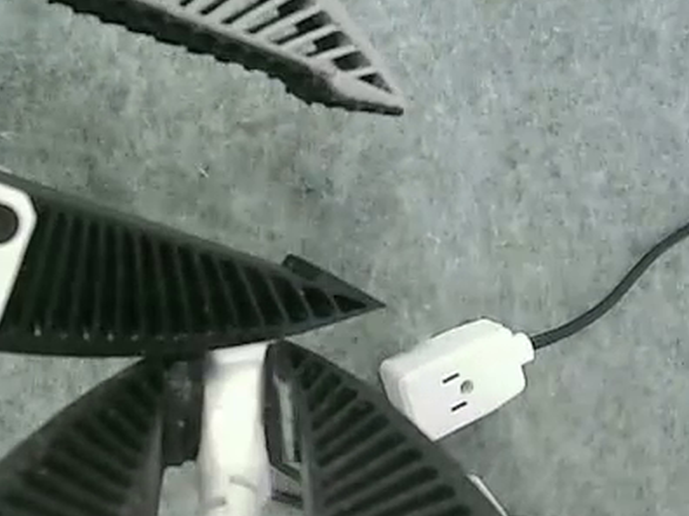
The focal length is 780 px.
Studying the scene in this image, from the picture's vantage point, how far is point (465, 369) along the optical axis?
30.7cm

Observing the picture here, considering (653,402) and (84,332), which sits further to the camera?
(653,402)

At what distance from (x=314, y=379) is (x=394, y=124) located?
0.661ft

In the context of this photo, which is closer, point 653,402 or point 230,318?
point 230,318

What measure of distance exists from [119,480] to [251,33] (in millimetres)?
74

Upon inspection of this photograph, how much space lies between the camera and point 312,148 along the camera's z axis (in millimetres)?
294

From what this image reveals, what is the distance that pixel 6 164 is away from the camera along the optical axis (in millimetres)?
254

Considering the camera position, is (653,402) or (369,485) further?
(653,402)

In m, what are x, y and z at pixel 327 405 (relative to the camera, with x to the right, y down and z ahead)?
(-0.002, 0.021, 0.113)

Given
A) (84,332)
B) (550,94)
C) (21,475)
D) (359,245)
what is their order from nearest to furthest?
(21,475), (84,332), (359,245), (550,94)

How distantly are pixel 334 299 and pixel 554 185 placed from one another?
216 mm

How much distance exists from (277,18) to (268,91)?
159 millimetres

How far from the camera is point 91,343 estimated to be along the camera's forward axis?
0.390 ft

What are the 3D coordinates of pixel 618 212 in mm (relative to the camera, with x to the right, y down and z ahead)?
(118, -20, 349)

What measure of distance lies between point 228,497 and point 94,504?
0.026 m

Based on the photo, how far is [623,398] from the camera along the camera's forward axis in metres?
0.352

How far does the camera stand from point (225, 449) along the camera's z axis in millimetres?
117

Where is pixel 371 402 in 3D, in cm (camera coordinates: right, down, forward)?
(0.4, 2.0, 11.2)

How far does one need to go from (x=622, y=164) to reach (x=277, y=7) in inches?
10.00

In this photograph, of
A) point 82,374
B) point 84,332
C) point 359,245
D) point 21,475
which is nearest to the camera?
point 21,475

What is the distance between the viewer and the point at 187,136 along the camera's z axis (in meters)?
0.276

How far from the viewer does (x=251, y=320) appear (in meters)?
0.133

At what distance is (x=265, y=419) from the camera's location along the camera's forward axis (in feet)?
0.407
